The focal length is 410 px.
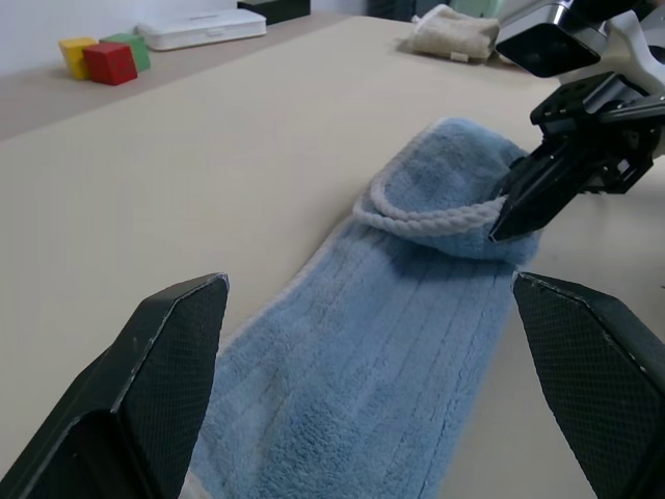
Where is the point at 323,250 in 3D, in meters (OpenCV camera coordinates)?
(-0.004, 0.000, 0.242)

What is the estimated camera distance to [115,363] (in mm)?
62

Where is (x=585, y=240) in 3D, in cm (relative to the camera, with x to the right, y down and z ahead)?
(17.5, -0.7, 27.4)

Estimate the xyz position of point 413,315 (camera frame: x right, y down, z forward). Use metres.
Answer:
(0.042, 0.033, 0.207)

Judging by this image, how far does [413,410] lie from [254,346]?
0.075 m

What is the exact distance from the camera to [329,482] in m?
0.145

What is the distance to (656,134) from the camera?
0.664 ft

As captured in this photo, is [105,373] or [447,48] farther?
[447,48]

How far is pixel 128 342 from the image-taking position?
6.5cm

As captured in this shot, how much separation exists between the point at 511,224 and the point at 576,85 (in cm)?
9.0

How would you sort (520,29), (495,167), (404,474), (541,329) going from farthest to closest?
(495,167) > (520,29) > (404,474) > (541,329)

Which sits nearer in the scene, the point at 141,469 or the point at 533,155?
the point at 141,469

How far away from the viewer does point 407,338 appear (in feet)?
0.644

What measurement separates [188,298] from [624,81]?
0.797ft

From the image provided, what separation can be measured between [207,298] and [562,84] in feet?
0.786

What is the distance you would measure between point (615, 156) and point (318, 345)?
186 millimetres

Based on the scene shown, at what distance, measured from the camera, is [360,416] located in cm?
16.3

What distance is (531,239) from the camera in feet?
0.743

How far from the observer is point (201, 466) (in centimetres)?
14.6

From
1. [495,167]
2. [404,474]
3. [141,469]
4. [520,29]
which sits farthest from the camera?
[495,167]

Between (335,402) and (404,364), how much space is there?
0.124 ft

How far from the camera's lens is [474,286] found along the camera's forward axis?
227 millimetres

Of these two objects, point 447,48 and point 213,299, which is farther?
point 447,48
